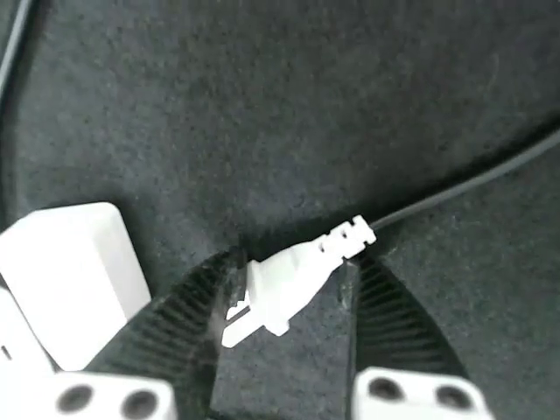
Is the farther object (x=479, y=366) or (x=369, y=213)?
(x=479, y=366)

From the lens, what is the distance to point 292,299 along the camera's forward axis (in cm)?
11.2

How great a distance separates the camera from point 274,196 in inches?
4.26

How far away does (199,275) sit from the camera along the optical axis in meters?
0.108

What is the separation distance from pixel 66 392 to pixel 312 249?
6.5 centimetres

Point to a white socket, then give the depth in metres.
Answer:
[75,271], 0.105 metres

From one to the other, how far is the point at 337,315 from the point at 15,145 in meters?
0.105

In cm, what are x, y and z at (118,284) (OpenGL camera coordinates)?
(-4.4, -2.3, -11.3)

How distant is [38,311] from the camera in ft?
0.370

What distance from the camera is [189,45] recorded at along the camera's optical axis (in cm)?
9.2

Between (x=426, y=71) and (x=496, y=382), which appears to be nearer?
(x=426, y=71)

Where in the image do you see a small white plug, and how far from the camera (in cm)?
(294, 271), 11.1 cm

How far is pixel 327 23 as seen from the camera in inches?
3.44

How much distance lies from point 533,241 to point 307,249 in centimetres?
6.2

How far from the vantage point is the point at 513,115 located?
0.309 ft

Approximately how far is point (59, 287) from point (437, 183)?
0.343 feet

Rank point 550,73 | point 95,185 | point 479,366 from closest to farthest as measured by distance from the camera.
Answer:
point 550,73, point 95,185, point 479,366

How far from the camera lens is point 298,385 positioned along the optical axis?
0.471 feet

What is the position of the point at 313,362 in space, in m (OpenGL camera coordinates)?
(0.013, -0.055, -0.138)
